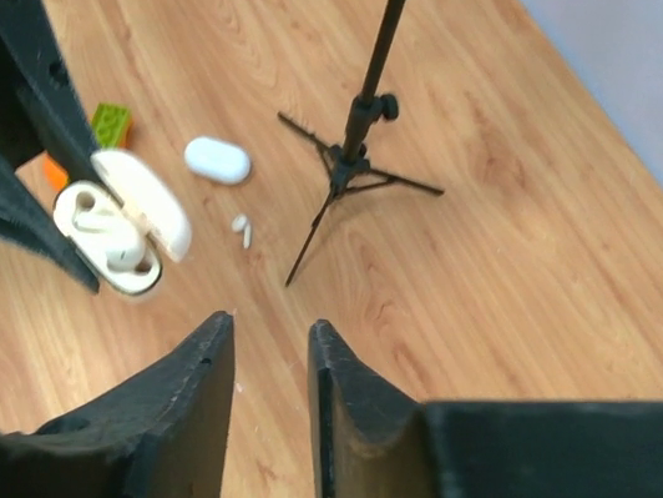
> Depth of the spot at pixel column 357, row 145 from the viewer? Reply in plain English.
The spot at pixel column 357, row 145 sits about 44.7 centimeters away.
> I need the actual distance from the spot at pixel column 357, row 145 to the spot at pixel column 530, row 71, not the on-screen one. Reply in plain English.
It comes to 30.3 centimeters.
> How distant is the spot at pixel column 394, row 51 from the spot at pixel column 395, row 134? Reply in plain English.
I'd say 10.9 centimeters.
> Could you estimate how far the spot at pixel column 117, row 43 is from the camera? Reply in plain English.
I'd say 58.4 centimeters.
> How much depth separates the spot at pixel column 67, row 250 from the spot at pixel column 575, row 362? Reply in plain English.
Something like 31.2 centimeters.
